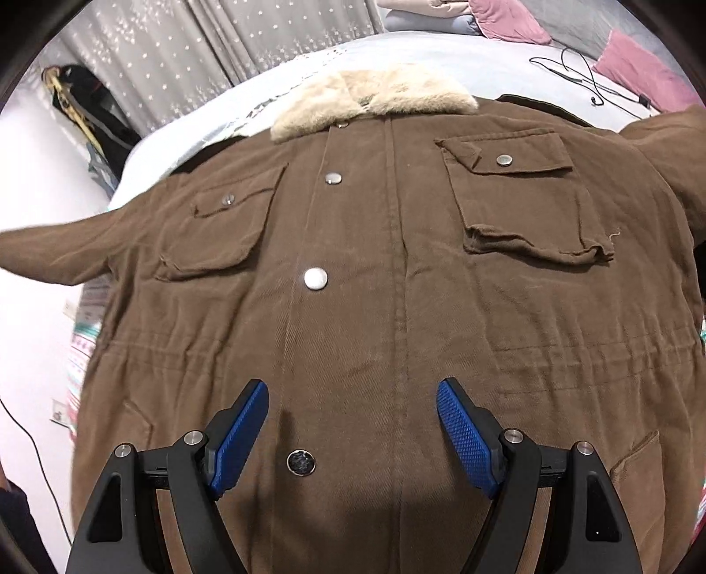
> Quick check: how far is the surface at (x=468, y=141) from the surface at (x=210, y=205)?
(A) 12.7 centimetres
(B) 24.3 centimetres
(B)
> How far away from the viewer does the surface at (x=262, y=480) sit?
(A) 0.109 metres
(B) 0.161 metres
(A)
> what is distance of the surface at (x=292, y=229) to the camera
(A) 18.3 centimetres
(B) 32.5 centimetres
(A)
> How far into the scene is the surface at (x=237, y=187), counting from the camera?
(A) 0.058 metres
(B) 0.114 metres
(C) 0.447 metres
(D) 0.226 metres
(D)
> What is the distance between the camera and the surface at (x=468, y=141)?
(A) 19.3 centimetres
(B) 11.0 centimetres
(A)
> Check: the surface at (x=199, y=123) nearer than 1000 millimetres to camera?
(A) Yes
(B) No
(A)
